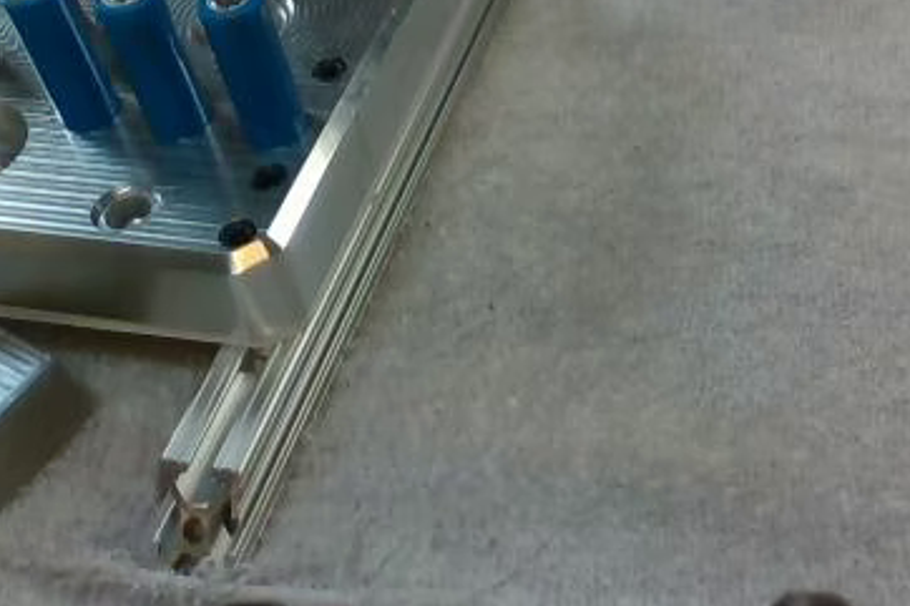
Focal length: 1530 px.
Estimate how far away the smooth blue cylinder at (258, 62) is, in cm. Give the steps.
Real size ≈ 1.8 cm
Endpoints: (222, 75), (284, 53)
Size in pixels = √((284 - 222)² + (75 - 53)²) = 66 px
Depth = focal length · real size / size in pixels = 1530 · 1.8 / 66 = 41.7 cm
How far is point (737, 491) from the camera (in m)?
0.388
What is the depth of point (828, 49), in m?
0.499
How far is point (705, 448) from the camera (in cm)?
40.0
